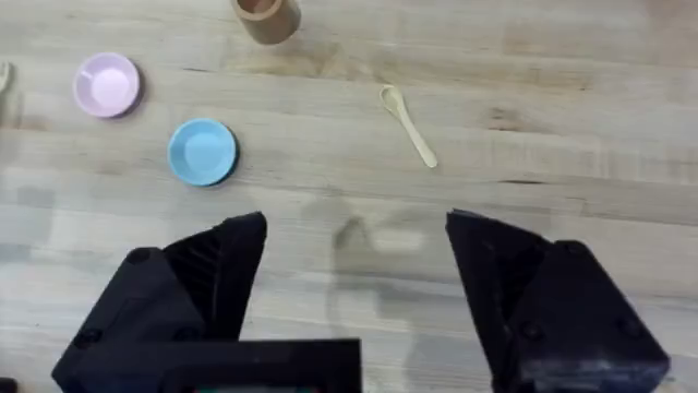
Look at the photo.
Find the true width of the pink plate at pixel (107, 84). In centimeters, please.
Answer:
Maybe 8.4 cm.
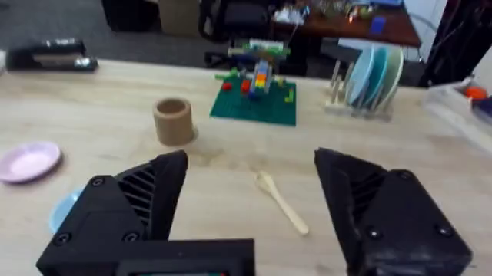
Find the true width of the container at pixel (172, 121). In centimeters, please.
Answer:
Maybe 5.6 cm.
